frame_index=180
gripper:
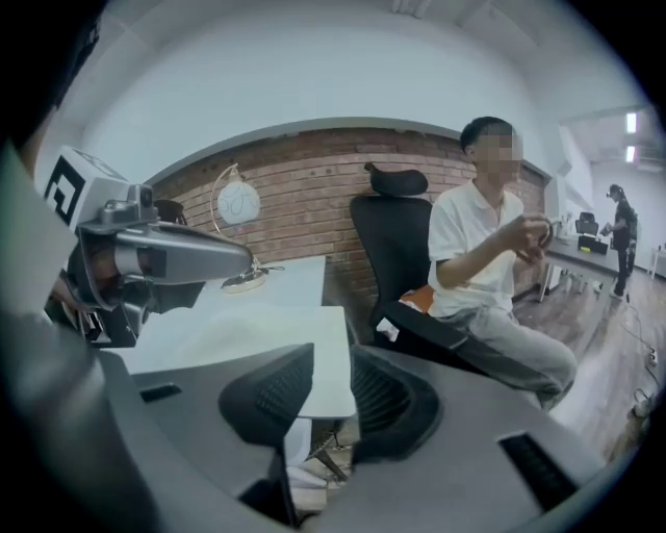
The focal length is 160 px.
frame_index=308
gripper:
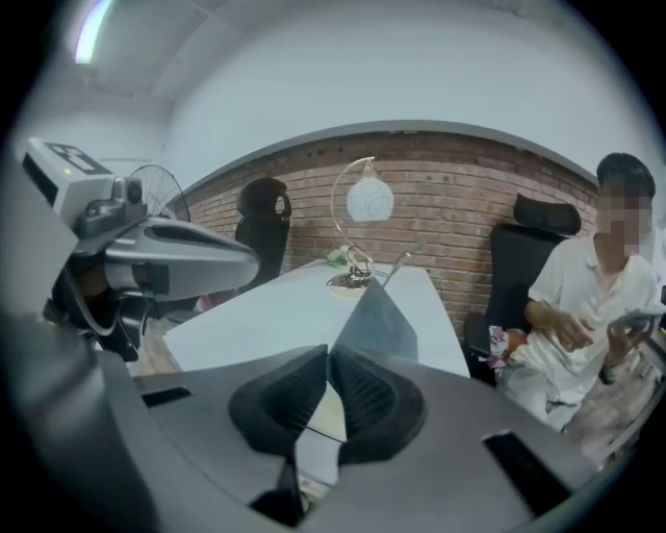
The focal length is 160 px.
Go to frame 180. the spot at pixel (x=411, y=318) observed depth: 385 mm
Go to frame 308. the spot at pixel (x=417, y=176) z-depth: 646 mm
